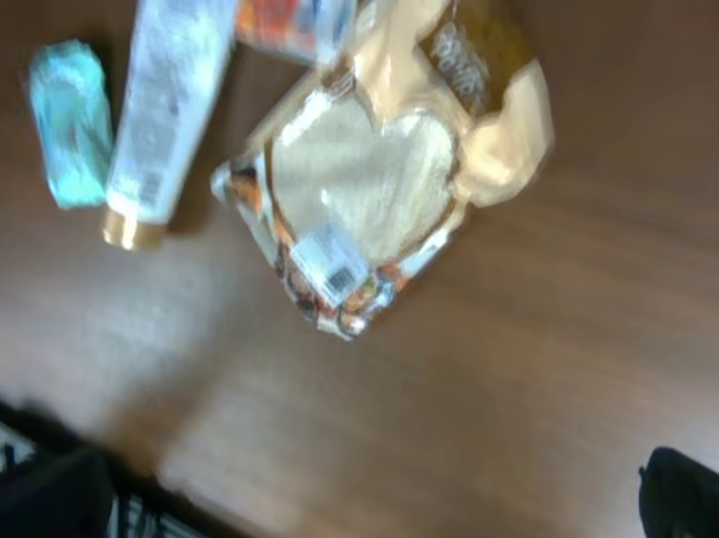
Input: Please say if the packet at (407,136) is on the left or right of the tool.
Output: right
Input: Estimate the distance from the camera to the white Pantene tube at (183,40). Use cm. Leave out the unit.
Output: 35
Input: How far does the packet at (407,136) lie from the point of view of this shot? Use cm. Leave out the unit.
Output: 31
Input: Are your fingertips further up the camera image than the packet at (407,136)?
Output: no
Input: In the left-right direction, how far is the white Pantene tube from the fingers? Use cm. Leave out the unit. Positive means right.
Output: -13
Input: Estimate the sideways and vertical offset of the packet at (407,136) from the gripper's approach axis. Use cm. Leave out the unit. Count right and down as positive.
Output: [2, -2]
